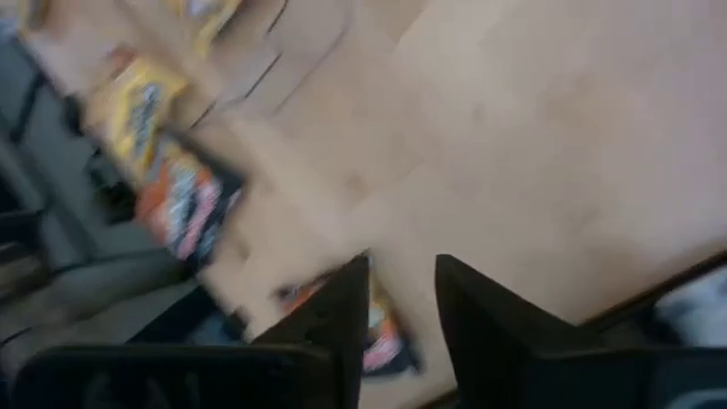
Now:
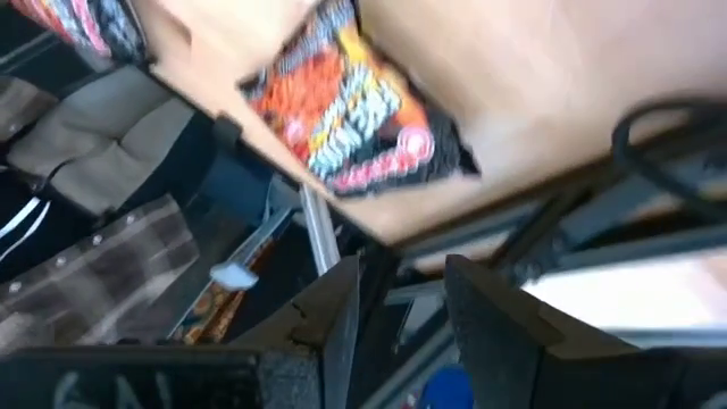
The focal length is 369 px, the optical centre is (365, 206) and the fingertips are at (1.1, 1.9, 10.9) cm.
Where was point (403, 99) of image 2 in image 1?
[385, 318]
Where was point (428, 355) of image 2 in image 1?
out of view
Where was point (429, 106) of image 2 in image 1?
[399, 325]
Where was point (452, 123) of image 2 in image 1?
[409, 337]
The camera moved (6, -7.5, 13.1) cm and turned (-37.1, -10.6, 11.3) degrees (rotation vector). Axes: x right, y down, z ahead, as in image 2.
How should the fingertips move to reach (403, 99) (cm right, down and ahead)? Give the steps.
Match in image 1: (385, 318)
Lens distortion: small
Without the rotation = (385, 318) rotated by (37.1, 10.6, -11.3) degrees = (456, 56)
Shift in x = 456 − 403 = 53 px
Pixels from centre = 456 − 365 = 91 px
Depth = (focal length × move right − pixels from centre × move ahead) ÷ shift = (369 × 6 − 91 × 13.1) ÷ 53 = (2214 − 1192.1) ÷ 53 = 1021.9 ÷ 53 = 19.3 cm
Right of the camera = (x − centre x) × depth ÷ focal length = (403 − 365) × 19.3 ÷ 369 = 2.0 cm
Down from the camera = (y − centre y) × depth ÷ focal length = (99 − 206) × 19.3 ÷ 369 = -5.6 cm
From the fingertips = (right, down, depth) − fingertips = (2.0, -5.6, 19.3) − (1.1, 1.9, 10.9) = (0.9, -7.5, 8.4) cm
Between the fingers? no
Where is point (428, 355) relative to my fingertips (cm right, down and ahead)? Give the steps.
Match in image 1: out of view, so can't triangulate
Depth ≈ 22.2 cm
Right of the camera = (x − centre x) × depth ÷ focal length = (428 − 365) × 22.2 ÷ 369 = 3.8 cm
Down from the camera = (y − centre y) × depth ÷ focal length = (355 − 206) × 22.2 ÷ 369 = 9.0 cm
From the fingertips = (right, down, depth) − fingertips = (3.8, 9.0, 22.2) − (1.1, 1.9, 10.9) = (2.7, 7.1, 11.3) cm
Between the fingers? no
